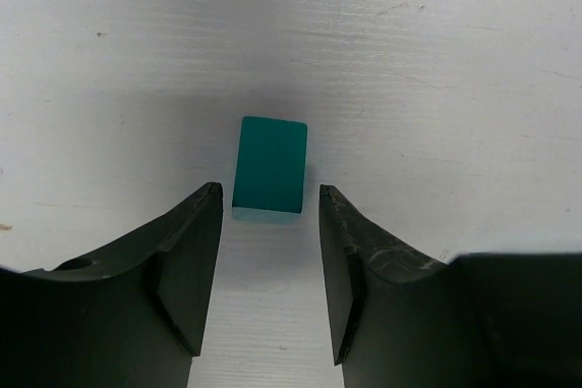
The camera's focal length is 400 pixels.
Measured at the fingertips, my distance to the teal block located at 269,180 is 0.9 centimeters.
